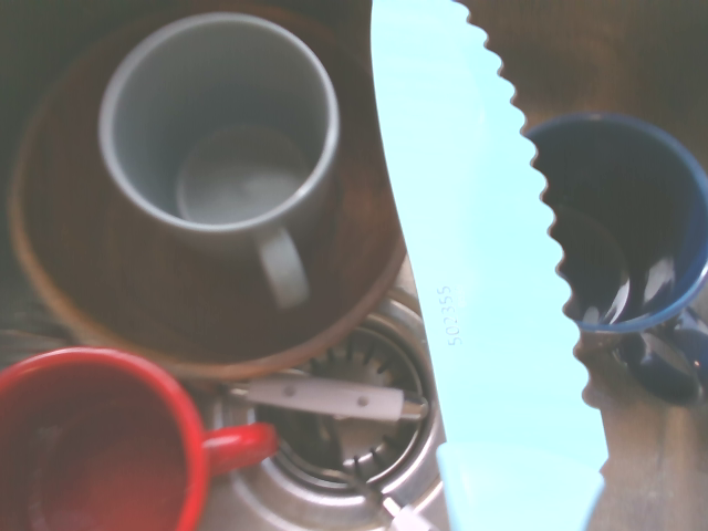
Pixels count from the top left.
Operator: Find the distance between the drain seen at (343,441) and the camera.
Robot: 340 mm.
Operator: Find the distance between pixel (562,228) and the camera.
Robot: 342 mm.
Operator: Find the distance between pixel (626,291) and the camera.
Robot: 328 mm.
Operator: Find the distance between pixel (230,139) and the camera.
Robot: 333 mm.
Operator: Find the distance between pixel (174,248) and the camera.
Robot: 332 mm.
